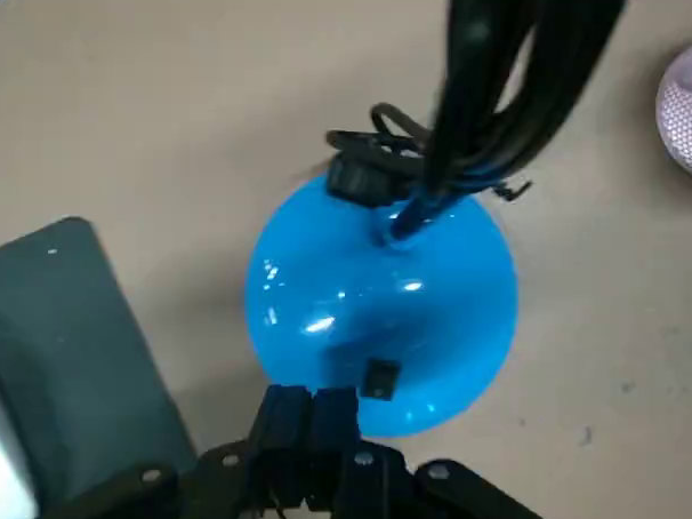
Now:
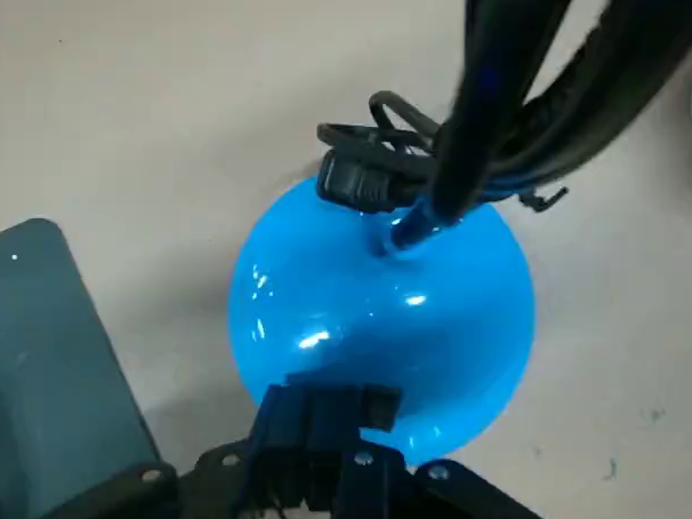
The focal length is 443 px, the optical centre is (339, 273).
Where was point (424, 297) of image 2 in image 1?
[420, 283]
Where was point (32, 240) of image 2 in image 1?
[67, 237]
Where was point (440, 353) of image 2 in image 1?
[435, 333]
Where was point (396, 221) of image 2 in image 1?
[395, 215]
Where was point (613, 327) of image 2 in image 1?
[588, 308]
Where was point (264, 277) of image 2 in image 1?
[275, 269]
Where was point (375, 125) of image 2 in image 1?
[375, 131]
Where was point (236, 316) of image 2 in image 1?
[254, 302]
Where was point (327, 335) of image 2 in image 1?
[335, 319]
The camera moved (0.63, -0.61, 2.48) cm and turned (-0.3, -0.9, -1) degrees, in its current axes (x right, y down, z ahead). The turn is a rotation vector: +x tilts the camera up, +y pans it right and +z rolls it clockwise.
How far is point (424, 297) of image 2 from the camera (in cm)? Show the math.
In image 1: (420, 283)
Lens distortion: small
With the camera's turn undone = (420, 283) rotated by (0.3, 0.9, 1) degrees = (427, 282)
Shift in y = 282 - 297 = -15 px
Pixels from centre = 282 - 273 = 9 px
Depth = (focal length · move down - pixels from centre · move ahead) / shift = (443 · (-0.61) - 9 · 2.48) / (-15) = (-270.23 - 22.32) / (-15) = -292.55 / (-15) = 19.5 cm
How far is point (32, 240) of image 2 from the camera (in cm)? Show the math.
In image 1: (67, 237)
Lens distortion: small
With the camera's turn undone = (67, 237) rotated by (0.3, 0.9, 1) degrees = (77, 230)
Shift in x = 77 - 32 = 45 px
Pixels from centre = 77 - 339 = -262 px
Depth = (focal length · move right - pixels from centre · move ahead) / shift = (443 · 0.63 - (-262) · 2.48) / 45 = (279.09 - (-649.76)) / 45 = 928.85 / 45 = 20.6 cm
